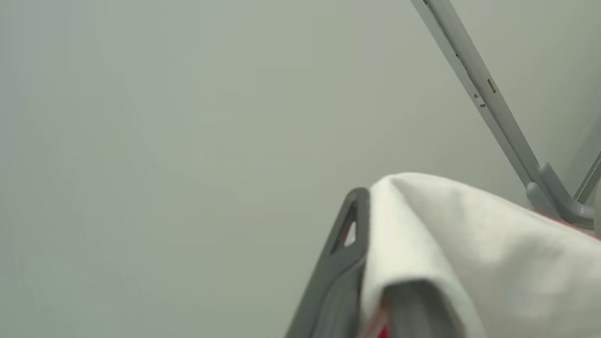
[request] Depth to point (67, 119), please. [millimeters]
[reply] That's 441 mm.
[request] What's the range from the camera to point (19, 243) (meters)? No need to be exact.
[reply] Close to 0.43 m.
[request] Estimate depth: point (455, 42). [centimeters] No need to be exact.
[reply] Somewhere near 69 cm.
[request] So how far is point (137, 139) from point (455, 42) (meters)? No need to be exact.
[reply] I'd say 0.59 m.
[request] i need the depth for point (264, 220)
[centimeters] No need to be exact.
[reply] Its depth is about 54 cm.
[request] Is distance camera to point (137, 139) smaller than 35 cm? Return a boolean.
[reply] False
